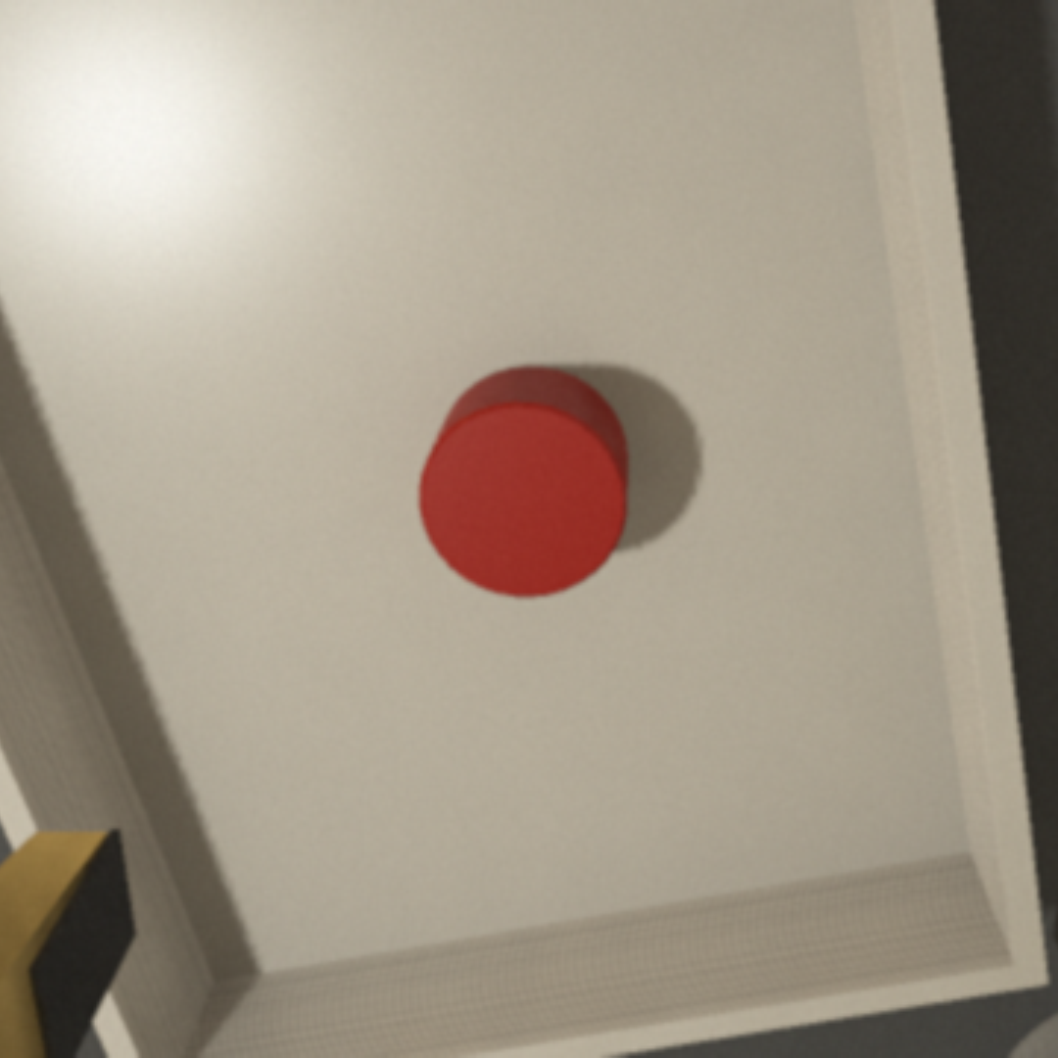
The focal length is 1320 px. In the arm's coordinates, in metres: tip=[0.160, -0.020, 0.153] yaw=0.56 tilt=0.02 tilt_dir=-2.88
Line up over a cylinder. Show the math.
Cylinder: pixel (527, 483)
Going straight down, the gripper lands at: (623, 296)
Offset right in the image ≈ -0.020 m
Offset up in the image ≈ -0.034 m
Image right, in the arm's axes = (cos(yaw), sin(yaw)) = (cos(0.56), sin(0.56)) = (0.847, 0.531)
Image up, in the arm's axes = (-sin(yaw), cos(yaw)) = (-0.531, 0.847)
Move = offset right × image right + offset up × image up = -0.020 × (0.847, 0.531) + (-0.034) × (-0.531, 0.847) = (0.001, -0.039) m
Target = tip + move = (0.160, -0.020) + (0.001, -0.039) = (0.161, -0.059) m
Distance to move = √(0.001² + (-0.039)²) = 0.039 m
Lined up to begin with (within 0.02 m)? 0.039 ≥ 0.02, so no
